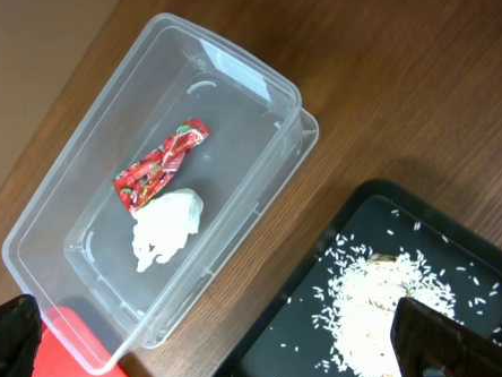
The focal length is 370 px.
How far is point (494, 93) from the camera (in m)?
0.339
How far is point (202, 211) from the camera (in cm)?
42.6
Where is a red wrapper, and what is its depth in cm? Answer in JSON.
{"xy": [140, 181], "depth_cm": 44.1}
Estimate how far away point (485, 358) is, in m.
0.064
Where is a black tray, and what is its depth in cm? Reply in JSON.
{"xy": [262, 361], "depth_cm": 37.3}
